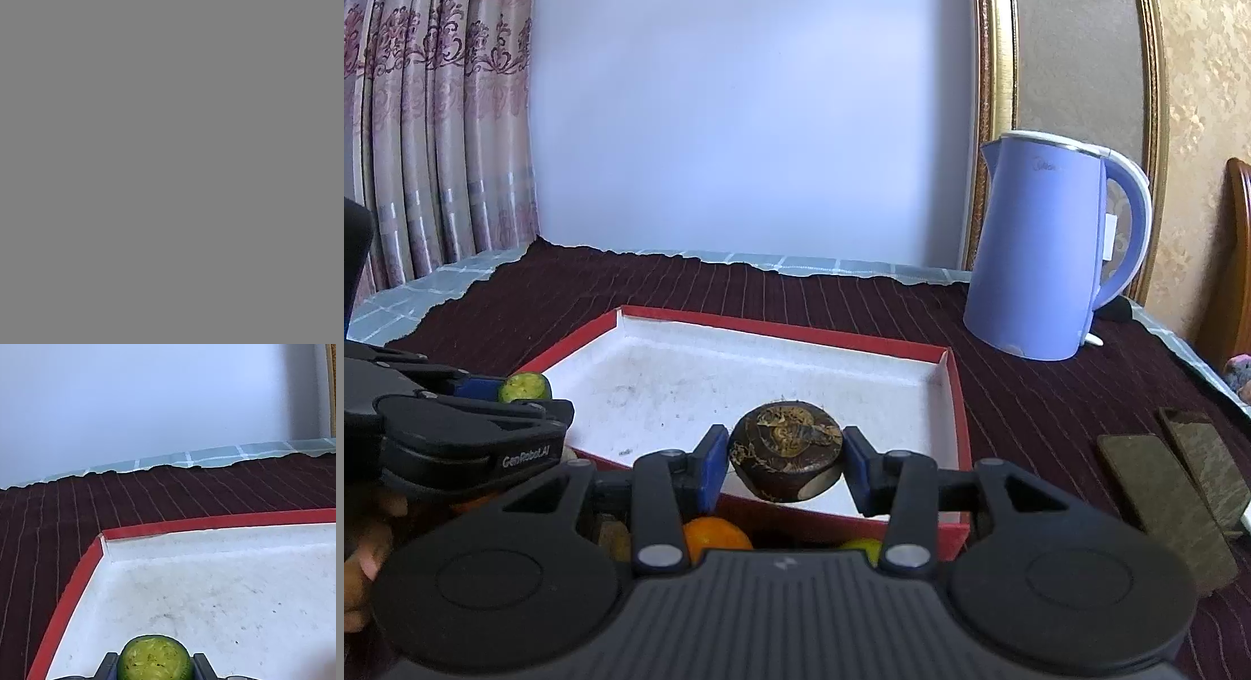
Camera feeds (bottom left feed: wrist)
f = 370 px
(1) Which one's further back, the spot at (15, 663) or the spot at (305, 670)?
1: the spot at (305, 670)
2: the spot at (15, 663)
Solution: 2
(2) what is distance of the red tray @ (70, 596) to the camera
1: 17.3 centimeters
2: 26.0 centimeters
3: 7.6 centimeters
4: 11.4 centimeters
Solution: 2
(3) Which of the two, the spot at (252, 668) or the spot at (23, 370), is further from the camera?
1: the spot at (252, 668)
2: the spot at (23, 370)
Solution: 2
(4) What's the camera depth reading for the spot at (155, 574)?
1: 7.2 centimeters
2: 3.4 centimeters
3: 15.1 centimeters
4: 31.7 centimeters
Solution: 4
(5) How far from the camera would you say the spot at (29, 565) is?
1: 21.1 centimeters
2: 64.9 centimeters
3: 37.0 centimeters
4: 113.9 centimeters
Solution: 3
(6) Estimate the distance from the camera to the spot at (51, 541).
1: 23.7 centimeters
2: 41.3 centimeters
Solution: 2
